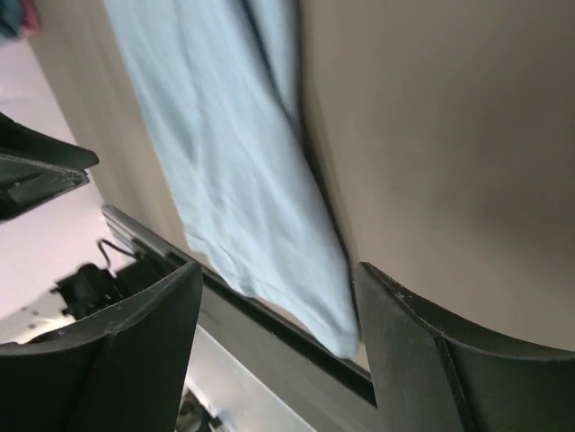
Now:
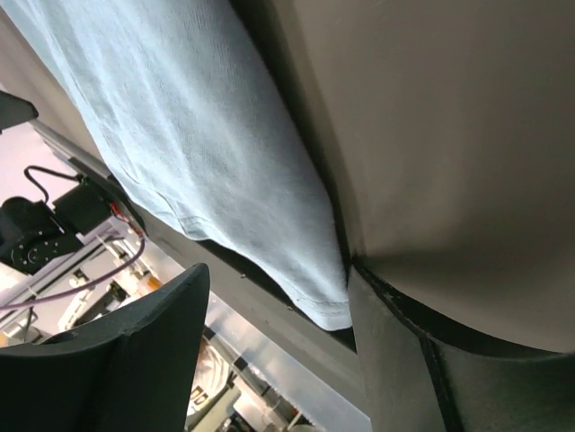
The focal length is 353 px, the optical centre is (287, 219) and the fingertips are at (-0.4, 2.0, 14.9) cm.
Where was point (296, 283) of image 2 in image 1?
[321, 317]
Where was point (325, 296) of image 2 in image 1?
[340, 327]
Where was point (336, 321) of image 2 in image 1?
[345, 349]
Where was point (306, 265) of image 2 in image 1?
[330, 303]
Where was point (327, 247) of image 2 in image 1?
[342, 289]
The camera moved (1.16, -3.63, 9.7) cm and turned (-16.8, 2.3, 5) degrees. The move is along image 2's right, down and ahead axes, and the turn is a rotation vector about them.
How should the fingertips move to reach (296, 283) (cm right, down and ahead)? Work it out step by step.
Same point in image 1: (321, 317)
Lens distortion: small
With the camera's turn undone = (321, 317) rotated by (16.8, -2.3, -5) degrees = (309, 208)
Disparity in y = 208 - 283 = -75 px
Pixels from centre = 208 - 219 = -11 px
Depth = (focal length * move down - pixels from centre * move ahead) / disparity = (353 * (-3.63) - (-11) * 9.7) / (-75) = (-1281.39 - (-106.7)) / (-75) = -1174.69 / (-75) = 15.7 cm
Right of the camera = (x - centre x) * depth / focal length = (296 - 287) * 15.7 / 353 = 0.4 cm
Down from the camera = (y - centre y) * depth / focal length = (283 - 219) * 15.7 / 353 = 2.8 cm
Offset = (right, down, depth) - fingertips = (0.4, 2.8, 15.7) - (-0.4, 2.0, 14.9) = (0.8, 0.8, 0.8) cm
Is that point where the fingertips would close? maybe
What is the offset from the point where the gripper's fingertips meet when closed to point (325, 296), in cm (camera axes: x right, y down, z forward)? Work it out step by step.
Same point in image 1: (340, 327)
Lens distortion: small
With the camera's turn undone = (340, 327) rotated by (16.8, -2.3, -5) degrees = (328, 216)
Disparity in y = 216 - 296 = -80 px
Pixels from centre = 216 - 219 = -3 px
Depth = (focal length * move down - pixels from centre * move ahead) / disparity = (353 * (-3.63) - (-3) * 9.7) / (-80) = (-1281.39 - (-29.1)) / (-80) = -1252.29 / (-80) = 15.7 cm
Right of the camera = (x - centre x) * depth / focal length = (325 - 287) * 15.7 / 353 = 1.7 cm
Down from the camera = (y - centre y) * depth / focal length = (296 - 219) * 15.7 / 353 = 3.4 cm
Offset = (right, down, depth) - fingertips = (1.7, 3.4, 15.7) - (-0.4, 2.0, 14.9) = (2.1, 1.4, 0.8) cm
Is that point where the fingertips would close? maybe
